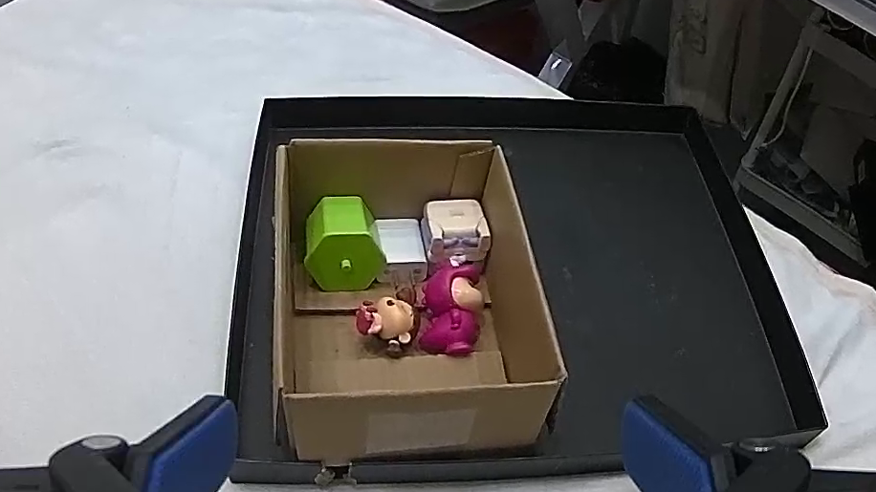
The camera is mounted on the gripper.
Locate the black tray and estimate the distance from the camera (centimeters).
column 641, row 269, 57 cm

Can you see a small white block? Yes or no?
yes

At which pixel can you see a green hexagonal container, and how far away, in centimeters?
column 341, row 246, 49 cm

